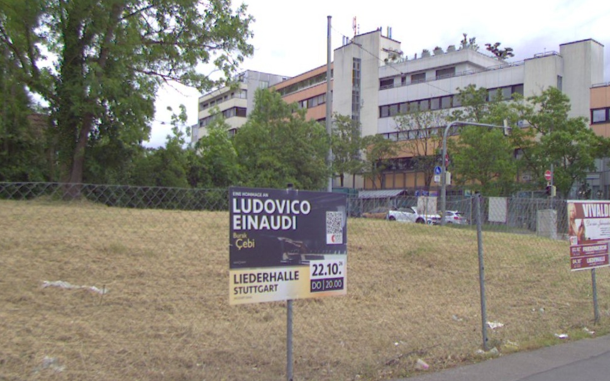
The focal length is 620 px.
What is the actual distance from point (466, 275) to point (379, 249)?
1957mm

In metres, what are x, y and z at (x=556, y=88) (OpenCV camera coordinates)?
(23.75, -9.27, 59.70)

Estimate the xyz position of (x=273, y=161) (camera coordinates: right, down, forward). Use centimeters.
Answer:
(-162, -143, 3204)

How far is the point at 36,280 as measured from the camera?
22.0 ft

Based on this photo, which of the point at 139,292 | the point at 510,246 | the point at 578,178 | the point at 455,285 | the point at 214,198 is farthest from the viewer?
the point at 578,178

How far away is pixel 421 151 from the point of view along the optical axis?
73121 millimetres

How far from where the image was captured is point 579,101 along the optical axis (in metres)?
68.4

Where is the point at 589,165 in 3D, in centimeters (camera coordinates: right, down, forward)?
(2911, -240, 6461)

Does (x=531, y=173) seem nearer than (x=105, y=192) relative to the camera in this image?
No

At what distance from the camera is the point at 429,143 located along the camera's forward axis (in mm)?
78919

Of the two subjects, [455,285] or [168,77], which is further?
[168,77]

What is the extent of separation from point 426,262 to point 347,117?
2712 inches

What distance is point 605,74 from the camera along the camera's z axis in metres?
69.7

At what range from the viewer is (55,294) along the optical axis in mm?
6415

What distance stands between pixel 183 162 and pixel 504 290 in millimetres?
21090

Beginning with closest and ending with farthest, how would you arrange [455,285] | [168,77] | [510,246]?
[455,285], [510,246], [168,77]

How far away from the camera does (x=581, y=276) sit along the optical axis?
10.4 m

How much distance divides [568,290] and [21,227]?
8517 millimetres

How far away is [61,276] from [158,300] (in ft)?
4.00

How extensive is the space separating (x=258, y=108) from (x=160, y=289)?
28.0m

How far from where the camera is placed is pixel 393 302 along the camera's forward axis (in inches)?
318

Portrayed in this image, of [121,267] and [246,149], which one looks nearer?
[121,267]

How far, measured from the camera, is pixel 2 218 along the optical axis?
434 inches
